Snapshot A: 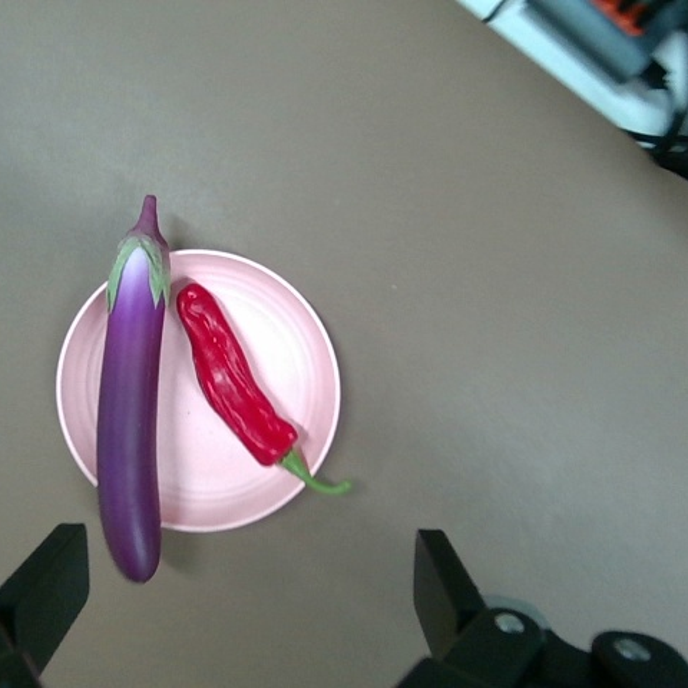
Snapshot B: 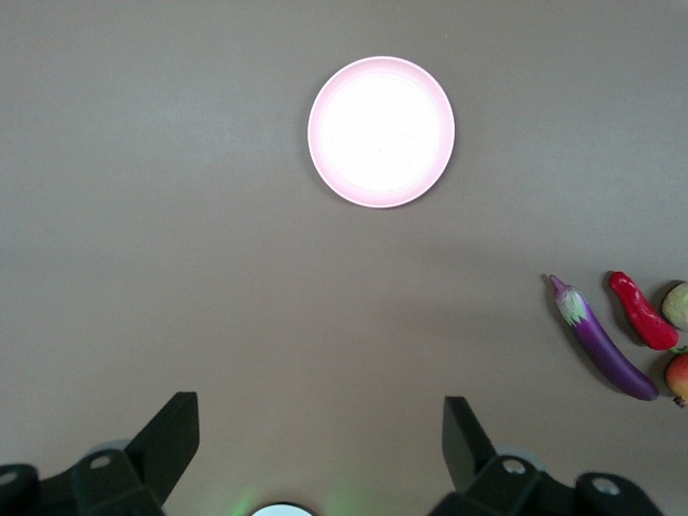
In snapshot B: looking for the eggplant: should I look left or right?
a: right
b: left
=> a
